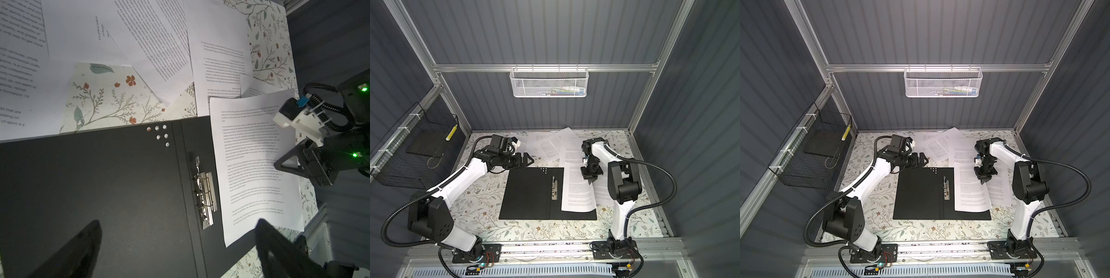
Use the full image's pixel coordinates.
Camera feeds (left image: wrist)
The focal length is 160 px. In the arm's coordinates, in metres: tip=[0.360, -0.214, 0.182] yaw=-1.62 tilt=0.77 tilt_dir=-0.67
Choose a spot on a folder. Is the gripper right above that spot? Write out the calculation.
Folder: pixel (87, 180)
Going straight down, the gripper lands at: (122, 189)
Gap right in the image ≈ -0.047 m
Gap up in the image ≈ 0.017 m
Image right, in the arm's axes = (cos(yaw), sin(yaw)) = (cos(-1.62), sin(-1.62)) = (-0.049, -0.999)
Image up, in the arm's axes = (-sin(yaw), cos(yaw)) = (0.999, -0.049)
Move = gap right × image right + gap up × image up = -0.047 × (-0.049, -0.999) + 0.017 × (0.999, -0.049) = (0.019, 0.046) m
New position = tip + move = (0.360, -0.214) + (0.019, 0.046) = (0.379, -0.168) m
Distance to move = √(0.019² + 0.046²) = 0.050 m
Lined up (within 0.02 m)? 0.050 ≥ 0.02, so no
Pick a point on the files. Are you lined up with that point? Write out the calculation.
Files: pixel (251, 168)
Going straight down, the gripper lands at: (122, 189)
Gap right in the image ≈ 0.311 m
Gap up in the image ≈ 0.021 m
Image right, in the arm's axes = (cos(yaw), sin(yaw)) = (cos(-1.62), sin(-1.62)) = (-0.049, -0.999)
Image up, in the arm's axes = (-sin(yaw), cos(yaw)) = (0.999, -0.049)
Move = gap right × image right + gap up × image up = 0.311 × (-0.049, -0.999) + 0.021 × (0.999, -0.049) = (0.006, -0.312) m
New position = tip + move = (0.360, -0.214) + (0.006, -0.312) = (0.366, -0.526) m
Distance to move = √(0.006² + (-0.312)²) = 0.312 m
Lined up (within 0.02 m)? 0.312 ≥ 0.02, so no
